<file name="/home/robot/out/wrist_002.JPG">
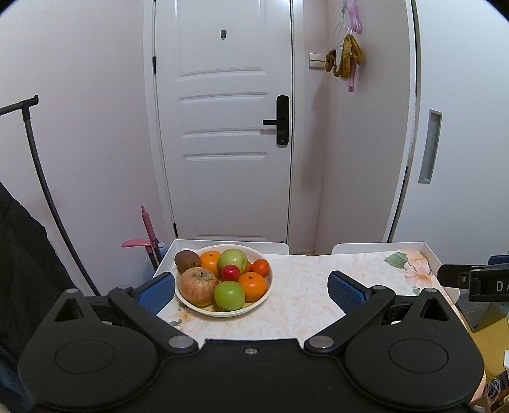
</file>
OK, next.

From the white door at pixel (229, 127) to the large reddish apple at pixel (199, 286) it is 42.0 inches.
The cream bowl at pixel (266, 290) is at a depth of 16.9 inches.
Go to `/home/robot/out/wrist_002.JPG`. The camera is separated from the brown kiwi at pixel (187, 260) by 17.1 inches.
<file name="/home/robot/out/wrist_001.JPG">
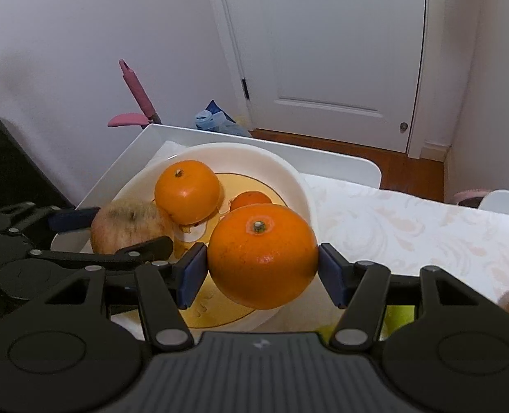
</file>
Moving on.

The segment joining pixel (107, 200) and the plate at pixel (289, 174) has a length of 7.9 inches.
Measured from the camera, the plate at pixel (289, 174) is 10.7 inches away.
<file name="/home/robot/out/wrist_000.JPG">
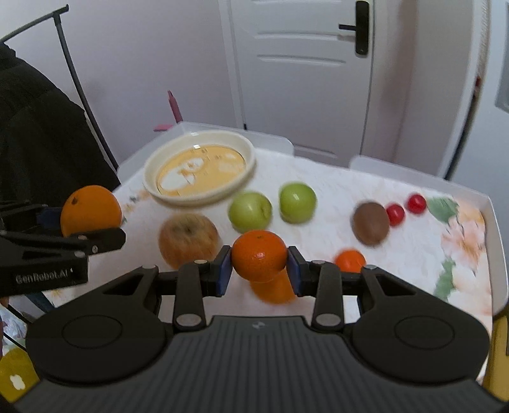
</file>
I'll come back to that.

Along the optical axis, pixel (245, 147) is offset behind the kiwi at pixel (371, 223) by 6.3 inches.
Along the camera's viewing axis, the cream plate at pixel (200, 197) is 12.9 inches out.
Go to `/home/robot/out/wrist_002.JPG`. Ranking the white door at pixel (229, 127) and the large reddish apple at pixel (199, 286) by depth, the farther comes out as the white door.
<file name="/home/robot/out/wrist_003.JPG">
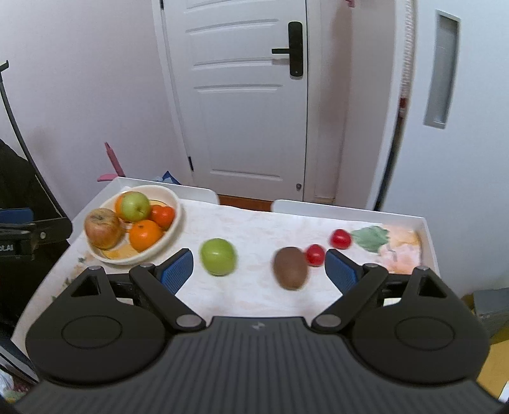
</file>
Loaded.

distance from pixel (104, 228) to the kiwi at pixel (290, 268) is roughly 12.1 inches
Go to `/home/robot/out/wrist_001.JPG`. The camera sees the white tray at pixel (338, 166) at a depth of 10.9 inches.
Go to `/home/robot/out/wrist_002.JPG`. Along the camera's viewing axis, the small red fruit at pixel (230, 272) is 15.6 inches out.
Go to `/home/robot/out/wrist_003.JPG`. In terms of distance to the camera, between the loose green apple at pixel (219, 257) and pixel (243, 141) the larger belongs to pixel (243, 141).
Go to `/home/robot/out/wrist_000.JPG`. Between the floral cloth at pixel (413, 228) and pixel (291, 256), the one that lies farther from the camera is the floral cloth at pixel (413, 228).
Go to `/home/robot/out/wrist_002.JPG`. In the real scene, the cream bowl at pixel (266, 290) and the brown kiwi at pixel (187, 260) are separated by 6.3 inches, point to point.
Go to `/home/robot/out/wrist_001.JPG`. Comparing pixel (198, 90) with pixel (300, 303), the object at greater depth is pixel (198, 90).
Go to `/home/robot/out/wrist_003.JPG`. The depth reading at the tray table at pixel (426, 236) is 12.2 inches.
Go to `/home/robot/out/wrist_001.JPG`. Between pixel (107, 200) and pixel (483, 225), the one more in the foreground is pixel (483, 225).
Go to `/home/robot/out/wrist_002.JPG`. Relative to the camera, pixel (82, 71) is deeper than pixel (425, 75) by 9.0 inches.
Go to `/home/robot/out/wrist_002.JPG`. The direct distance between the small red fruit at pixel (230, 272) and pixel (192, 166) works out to 43.6 inches.
